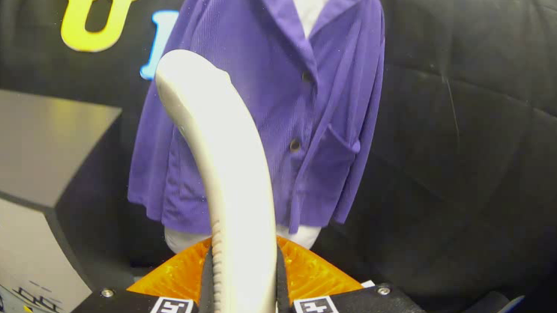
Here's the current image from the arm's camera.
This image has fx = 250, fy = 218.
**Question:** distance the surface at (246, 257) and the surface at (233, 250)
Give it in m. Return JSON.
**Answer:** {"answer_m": 0.007}

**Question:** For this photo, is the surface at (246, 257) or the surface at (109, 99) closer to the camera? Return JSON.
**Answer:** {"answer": "surface at (246, 257)"}

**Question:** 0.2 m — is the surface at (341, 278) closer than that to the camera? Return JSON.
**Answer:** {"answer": true}

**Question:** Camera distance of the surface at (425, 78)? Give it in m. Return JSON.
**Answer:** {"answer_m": 0.514}

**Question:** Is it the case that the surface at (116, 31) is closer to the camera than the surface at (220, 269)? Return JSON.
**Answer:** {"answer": false}

